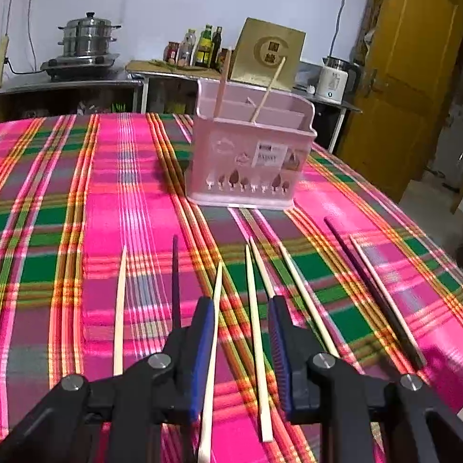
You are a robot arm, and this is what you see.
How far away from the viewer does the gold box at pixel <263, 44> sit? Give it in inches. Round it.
approximately 43in
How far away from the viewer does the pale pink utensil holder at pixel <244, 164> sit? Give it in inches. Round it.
approximately 13in
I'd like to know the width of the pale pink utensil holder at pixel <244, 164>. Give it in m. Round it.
approximately 0.14m
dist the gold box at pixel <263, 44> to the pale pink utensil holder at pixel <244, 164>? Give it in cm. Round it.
approximately 105cm
